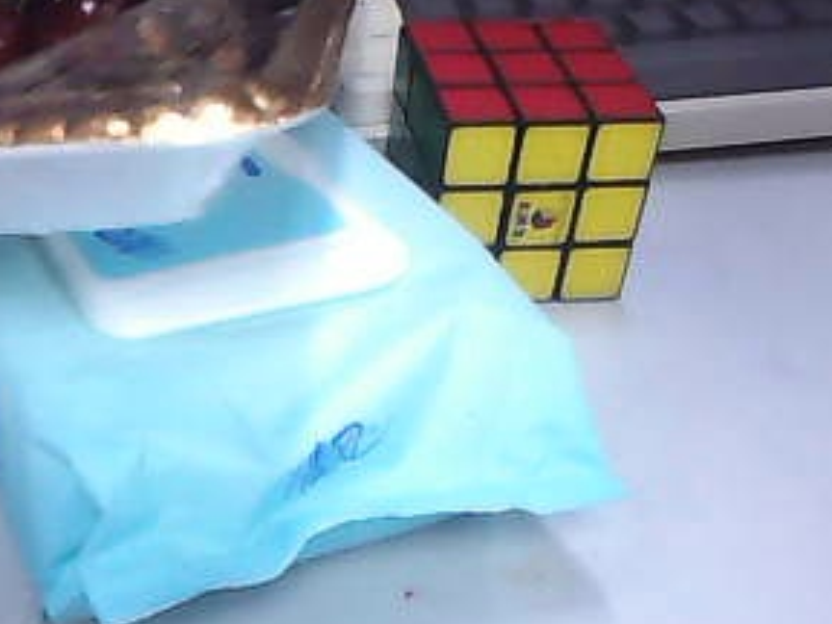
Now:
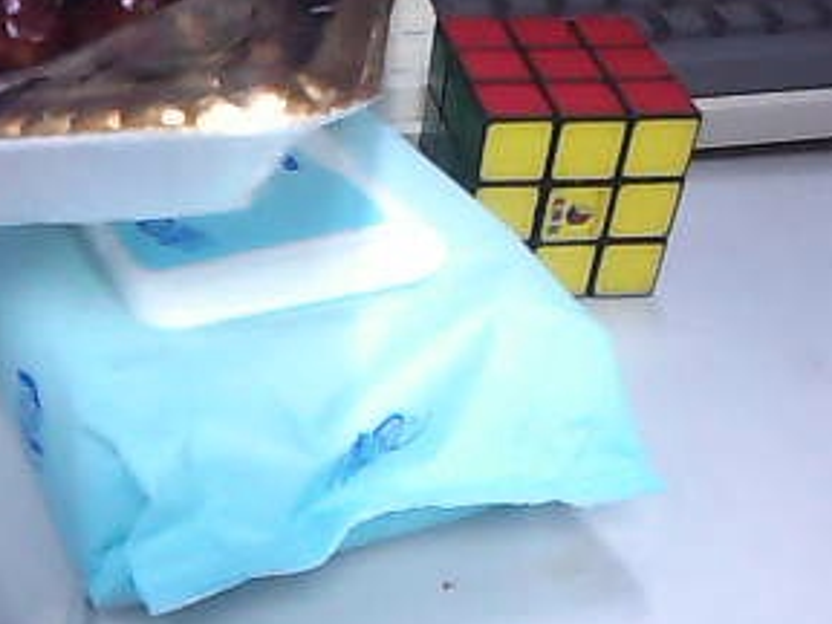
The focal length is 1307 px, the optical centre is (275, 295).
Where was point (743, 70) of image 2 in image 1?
[709, 72]
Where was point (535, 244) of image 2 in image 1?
[499, 248]
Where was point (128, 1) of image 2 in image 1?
[88, 6]
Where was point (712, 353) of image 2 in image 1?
[677, 357]
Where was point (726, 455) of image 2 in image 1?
[690, 459]
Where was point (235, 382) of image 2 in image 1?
[191, 392]
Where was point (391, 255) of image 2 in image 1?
[351, 262]
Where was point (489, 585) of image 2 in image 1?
[451, 593]
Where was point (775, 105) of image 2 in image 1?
[742, 106]
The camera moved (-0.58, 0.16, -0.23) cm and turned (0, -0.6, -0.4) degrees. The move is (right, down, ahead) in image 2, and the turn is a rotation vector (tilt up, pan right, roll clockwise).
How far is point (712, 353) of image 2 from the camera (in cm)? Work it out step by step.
Same point in image 1: (677, 357)
Lens distortion: small
Corrected for the turn = (677, 357) rotated by (0, 0.6, 0.4) degrees = (692, 360)
Parallax in x = 692 − 712 = -20 px
Pixels from centre = 692 − 275 = 417 px
Depth = (focal length × move right − pixels from centre × move ahead) / parallax = (1307 × (-0.58) − 417 × (-0.23)) / (-20) = (-758.06 − (-95.91)) / (-20) = -662.15 / (-20) = 33.1 cm
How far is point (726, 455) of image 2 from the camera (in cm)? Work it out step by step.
Same point in image 1: (690, 459)
Lens distortion: small
Corrected for the turn = (690, 459) rotated by (0, 0.6, 0.4) degrees = (704, 463)
Parallax in x = 704 − 726 = -22 px
Pixels from centre = 704 − 275 = 429 px
Depth = (focal length × move right − pixels from centre × move ahead) / parallax = (1307 × (-0.58) − 429 × (-0.23)) / (-22) = (-758.06 − (-98.67)) / (-22) = -659.39 / (-22) = 30.0 cm
